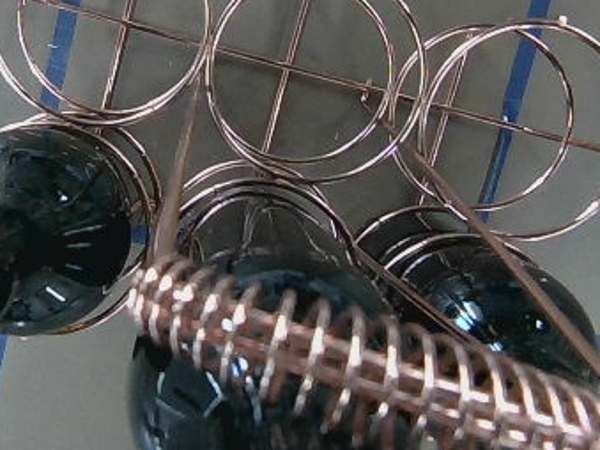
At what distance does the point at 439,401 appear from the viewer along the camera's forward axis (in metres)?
0.128

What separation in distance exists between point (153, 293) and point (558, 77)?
360 millimetres

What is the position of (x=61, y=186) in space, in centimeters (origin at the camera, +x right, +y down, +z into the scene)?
(-7.6, -1.2, 25.6)

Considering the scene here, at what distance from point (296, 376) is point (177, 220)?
0.183 meters

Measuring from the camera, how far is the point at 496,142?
1.452 feet

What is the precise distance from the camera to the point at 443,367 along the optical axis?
5.31 inches

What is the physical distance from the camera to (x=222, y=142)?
429mm

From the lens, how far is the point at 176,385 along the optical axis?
18.0cm

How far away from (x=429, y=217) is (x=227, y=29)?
5.54 inches

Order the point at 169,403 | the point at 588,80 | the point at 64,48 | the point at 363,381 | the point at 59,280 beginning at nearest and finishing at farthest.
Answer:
the point at 363,381 < the point at 169,403 < the point at 59,280 < the point at 64,48 < the point at 588,80

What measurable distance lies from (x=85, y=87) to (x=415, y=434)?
331 mm

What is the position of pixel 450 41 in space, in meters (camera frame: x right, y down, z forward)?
(0.078, -0.095, 0.427)

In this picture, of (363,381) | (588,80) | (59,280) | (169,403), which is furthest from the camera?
(588,80)

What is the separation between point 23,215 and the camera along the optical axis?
0.734ft

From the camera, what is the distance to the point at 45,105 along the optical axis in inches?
15.81

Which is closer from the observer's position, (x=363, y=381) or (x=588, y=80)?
(x=363, y=381)

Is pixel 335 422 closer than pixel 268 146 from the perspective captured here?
Yes

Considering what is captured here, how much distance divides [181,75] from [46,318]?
18.9 cm

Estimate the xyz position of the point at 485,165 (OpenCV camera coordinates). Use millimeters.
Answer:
(99, -32, 445)

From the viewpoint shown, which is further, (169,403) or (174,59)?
(174,59)

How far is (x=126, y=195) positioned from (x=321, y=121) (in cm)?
16.2

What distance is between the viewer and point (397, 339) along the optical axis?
13.2 cm

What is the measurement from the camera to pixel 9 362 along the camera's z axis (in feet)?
1.464
